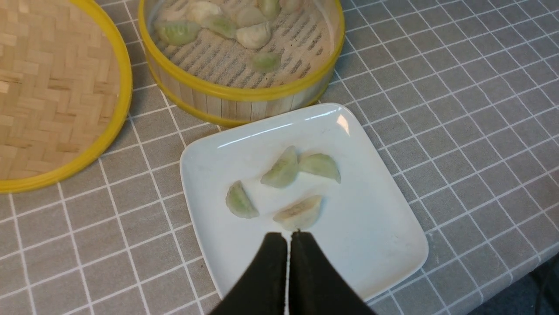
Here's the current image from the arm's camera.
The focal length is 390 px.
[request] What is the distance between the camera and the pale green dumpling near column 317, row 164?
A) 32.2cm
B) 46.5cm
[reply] B
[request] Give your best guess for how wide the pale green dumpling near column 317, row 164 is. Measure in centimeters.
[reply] 2.7cm
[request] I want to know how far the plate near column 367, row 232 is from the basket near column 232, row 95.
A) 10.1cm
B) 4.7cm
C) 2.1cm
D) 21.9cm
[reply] D
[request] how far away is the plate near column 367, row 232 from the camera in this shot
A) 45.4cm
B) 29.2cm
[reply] A
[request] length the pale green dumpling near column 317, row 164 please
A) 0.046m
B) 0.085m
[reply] A
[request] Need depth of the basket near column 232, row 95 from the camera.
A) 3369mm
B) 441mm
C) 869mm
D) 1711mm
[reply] B
